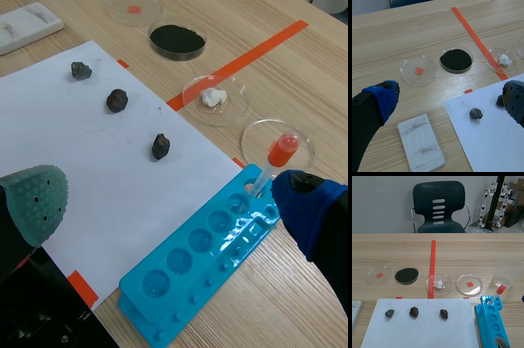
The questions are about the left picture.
Query: which one closer to camera, the spot at pixel (108, 127) or the spot at pixel (104, 304)?
Result: The spot at pixel (104, 304)
Query: distance from camera to the blue rack seen at (200, 250)? No need to be exact.
Result: ~247 mm
Query: Depth estimate for the spot at pixel (47, 87), please. No need to be exact.
Result: ~372 mm
Query: Find the distance between the spot at pixel (276, 310) and the camera. No need to be exact.
Result: ~256 mm
Query: camera to the spot at pixel (20, 36) distance pls
No need to be exact.
Result: ~398 mm
Query: Compute the depth of the spot at pixel (187, 73) in camera coordinates. No need to be exact.
Result: ~402 mm
Query: For the log: distance between the blue rack seen at (200, 250) and the spot at pixel (340, 59)? No need to be exact.
Result: ~410 mm
